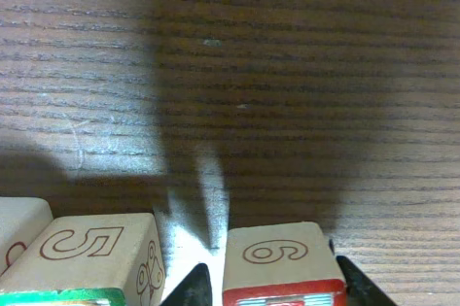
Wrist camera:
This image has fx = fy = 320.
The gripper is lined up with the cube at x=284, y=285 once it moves 0.5 centimeters to the right and 1.6 centimeters up.
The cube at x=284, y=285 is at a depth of 7.5 centimeters.
